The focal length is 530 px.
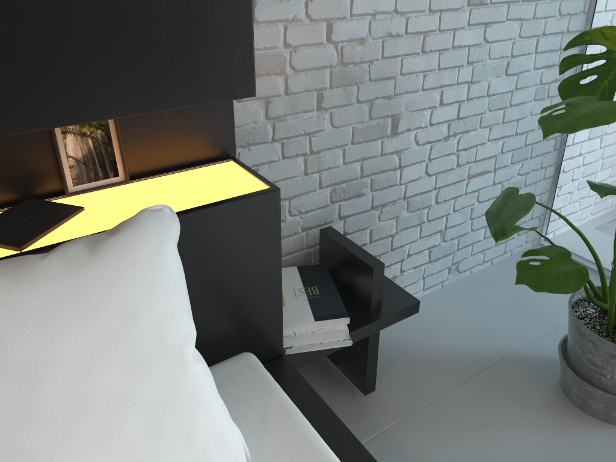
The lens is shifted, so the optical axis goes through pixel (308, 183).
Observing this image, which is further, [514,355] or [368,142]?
[514,355]

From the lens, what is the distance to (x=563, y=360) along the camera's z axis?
1562mm

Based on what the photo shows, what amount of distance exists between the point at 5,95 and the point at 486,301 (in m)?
1.74

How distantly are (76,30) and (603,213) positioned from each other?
2039 millimetres

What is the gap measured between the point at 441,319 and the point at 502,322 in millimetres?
214

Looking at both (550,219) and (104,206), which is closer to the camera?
(104,206)

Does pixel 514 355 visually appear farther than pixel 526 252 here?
Yes

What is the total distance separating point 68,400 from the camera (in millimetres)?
695

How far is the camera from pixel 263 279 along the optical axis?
1149 millimetres

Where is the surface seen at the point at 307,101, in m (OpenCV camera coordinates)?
(0.00, -0.22, 1.42)

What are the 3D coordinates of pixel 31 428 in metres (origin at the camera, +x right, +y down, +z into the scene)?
(-0.35, 0.31, 0.67)

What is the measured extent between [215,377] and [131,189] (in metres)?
0.41

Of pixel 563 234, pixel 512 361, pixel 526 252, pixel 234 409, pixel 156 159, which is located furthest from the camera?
pixel 563 234

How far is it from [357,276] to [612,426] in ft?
2.72

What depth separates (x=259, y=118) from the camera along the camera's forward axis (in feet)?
4.44

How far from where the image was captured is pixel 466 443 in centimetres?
143

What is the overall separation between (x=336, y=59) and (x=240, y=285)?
0.66m

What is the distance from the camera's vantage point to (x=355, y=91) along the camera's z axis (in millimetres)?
1499

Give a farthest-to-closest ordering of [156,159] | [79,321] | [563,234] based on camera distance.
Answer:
[563,234]
[156,159]
[79,321]

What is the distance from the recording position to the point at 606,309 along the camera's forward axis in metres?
1.53

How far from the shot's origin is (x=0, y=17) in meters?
0.81

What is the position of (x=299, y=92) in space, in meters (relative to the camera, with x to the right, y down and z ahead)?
(-0.02, -0.24, 1.40)

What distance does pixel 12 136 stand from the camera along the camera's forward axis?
3.23 feet
